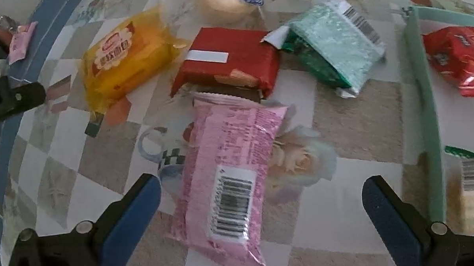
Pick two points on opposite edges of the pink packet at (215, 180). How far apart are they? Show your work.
Real span ~ 4.4 cm
Edge pixels: (183, 177), (264, 187)
Span in pixels = sqrt((264 - 183)**2 + (187 - 177)**2) = 82 px
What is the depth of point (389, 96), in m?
0.16
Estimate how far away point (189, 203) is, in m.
0.12
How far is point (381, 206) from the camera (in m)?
0.08
